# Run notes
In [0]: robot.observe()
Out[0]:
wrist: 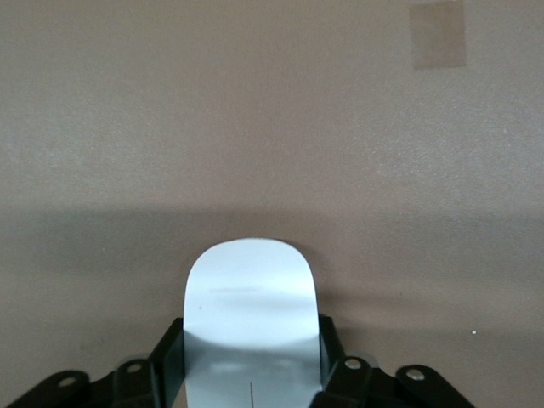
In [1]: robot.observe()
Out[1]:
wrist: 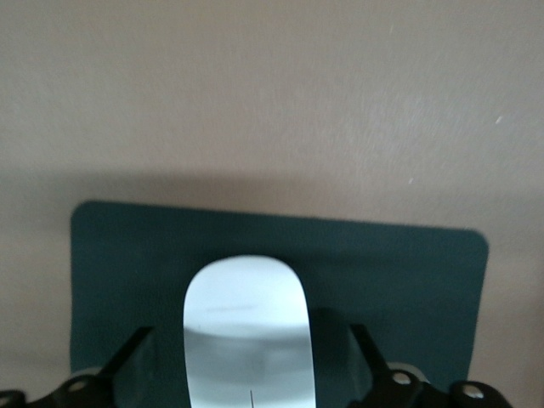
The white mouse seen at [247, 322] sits 15.1 centimeters from the camera.
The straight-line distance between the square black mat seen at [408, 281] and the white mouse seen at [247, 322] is 8.5 centimeters.
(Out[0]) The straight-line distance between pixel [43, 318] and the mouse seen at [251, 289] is 10.9 centimeters.
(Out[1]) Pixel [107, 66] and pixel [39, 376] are 16.4 centimeters apart.
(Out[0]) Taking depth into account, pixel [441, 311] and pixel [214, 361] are 10.5 centimeters apart.
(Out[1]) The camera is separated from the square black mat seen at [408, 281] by 16.8 centimeters.
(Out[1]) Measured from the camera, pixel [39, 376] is 17.4 centimeters away.
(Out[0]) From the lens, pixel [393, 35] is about 14.9 centimeters away.
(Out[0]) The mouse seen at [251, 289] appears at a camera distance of 14.3 centimeters.
